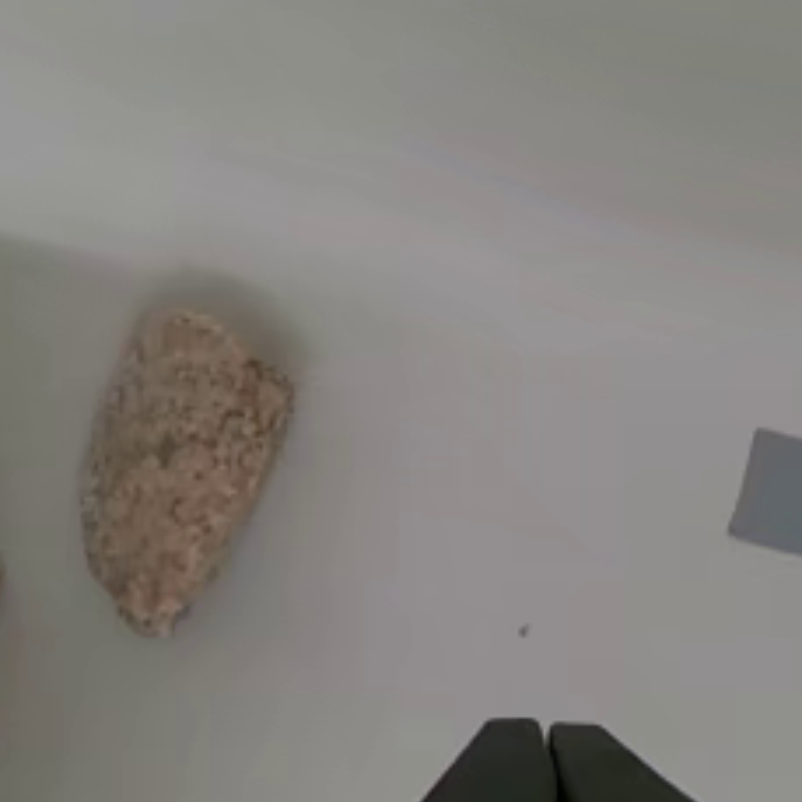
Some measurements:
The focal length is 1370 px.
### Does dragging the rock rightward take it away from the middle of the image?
no

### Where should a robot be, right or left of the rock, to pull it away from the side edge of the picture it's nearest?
right

